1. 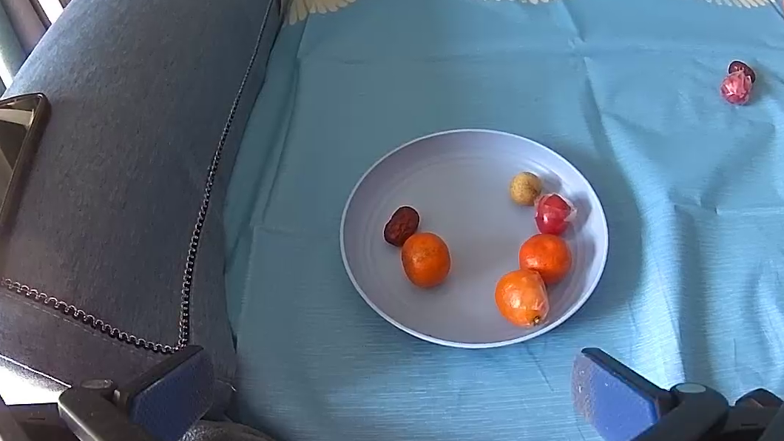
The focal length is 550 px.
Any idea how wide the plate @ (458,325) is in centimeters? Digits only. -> 19.9
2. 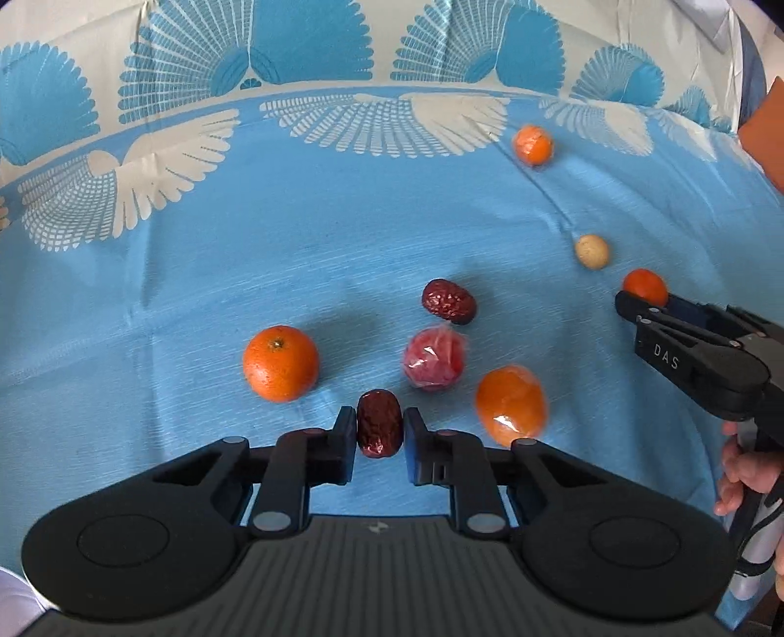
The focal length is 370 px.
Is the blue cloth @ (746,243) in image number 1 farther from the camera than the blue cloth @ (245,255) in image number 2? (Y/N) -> Y
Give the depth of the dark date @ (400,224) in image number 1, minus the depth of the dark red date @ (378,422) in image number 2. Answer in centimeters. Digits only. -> 27.9
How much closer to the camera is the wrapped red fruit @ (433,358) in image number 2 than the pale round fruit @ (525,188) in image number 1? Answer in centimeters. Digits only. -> 25.0
